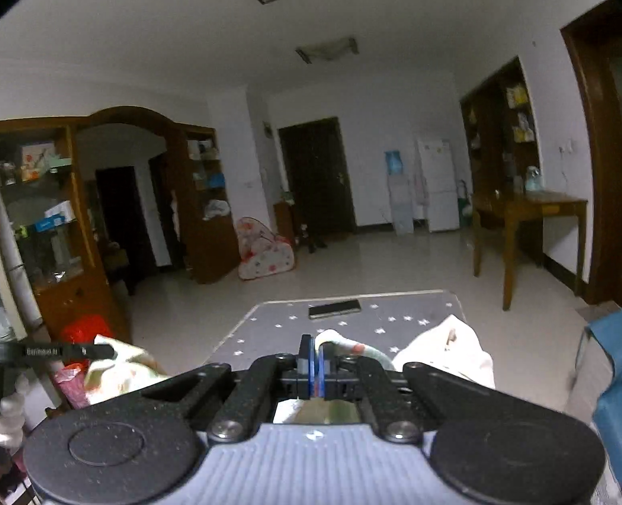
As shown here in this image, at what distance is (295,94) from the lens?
4540 millimetres

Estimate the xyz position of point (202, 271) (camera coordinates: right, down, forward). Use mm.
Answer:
(-1470, 248, 3853)

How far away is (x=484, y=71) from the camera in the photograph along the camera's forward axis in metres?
2.72

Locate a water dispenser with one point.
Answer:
(397,194)

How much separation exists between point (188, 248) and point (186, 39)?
2688mm

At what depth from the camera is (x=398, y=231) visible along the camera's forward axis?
463.2cm

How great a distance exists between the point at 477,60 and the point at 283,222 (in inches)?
145.24

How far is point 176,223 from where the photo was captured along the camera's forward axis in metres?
3.92

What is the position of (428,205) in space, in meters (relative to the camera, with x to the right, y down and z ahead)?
(1.761, -0.730, 4.217)

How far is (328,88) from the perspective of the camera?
4416 millimetres

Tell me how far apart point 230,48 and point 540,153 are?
3372 mm

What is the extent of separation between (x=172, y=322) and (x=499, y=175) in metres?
4.57

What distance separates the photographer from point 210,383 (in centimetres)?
7.5

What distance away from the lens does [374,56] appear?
3566 millimetres

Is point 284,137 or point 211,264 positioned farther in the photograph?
point 284,137

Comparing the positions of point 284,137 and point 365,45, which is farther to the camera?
point 284,137

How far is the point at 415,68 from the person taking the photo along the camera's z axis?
4.00 metres

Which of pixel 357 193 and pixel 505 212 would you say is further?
pixel 357 193
